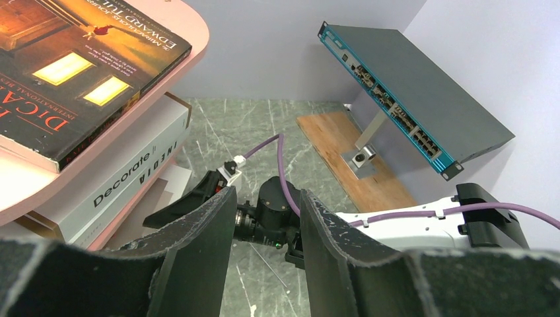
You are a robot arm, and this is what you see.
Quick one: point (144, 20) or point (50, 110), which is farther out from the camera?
Point (144, 20).

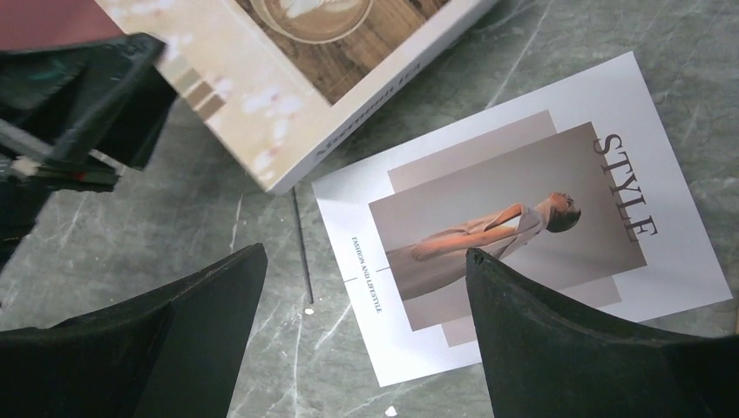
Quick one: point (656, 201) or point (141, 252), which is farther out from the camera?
Point (141, 252).

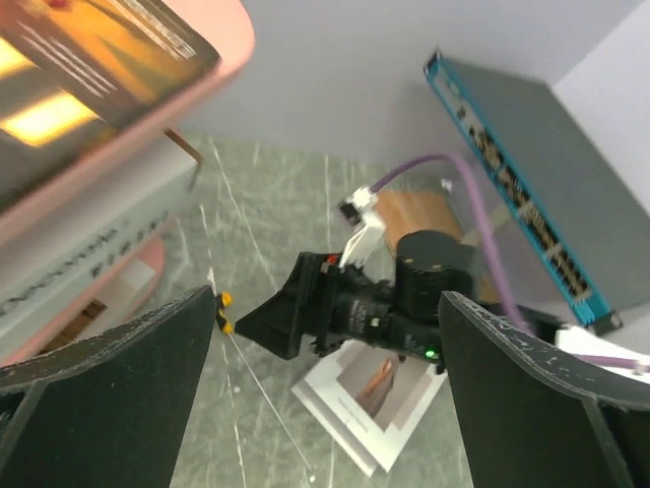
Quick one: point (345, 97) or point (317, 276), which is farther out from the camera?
Point (345, 97).

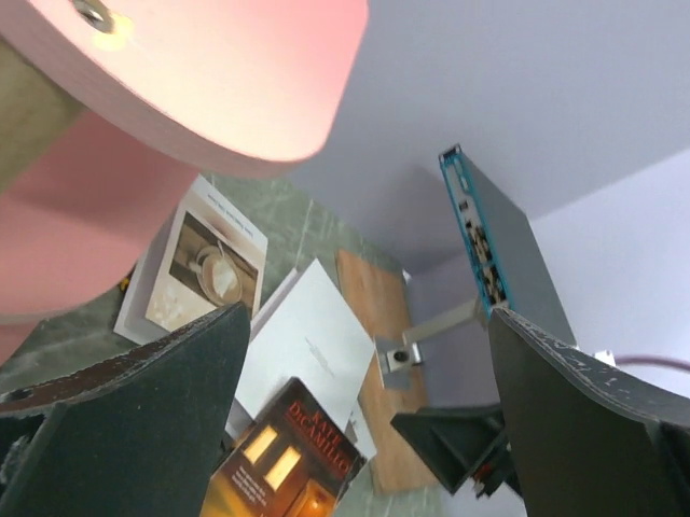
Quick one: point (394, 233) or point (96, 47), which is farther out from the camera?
Point (394, 233).

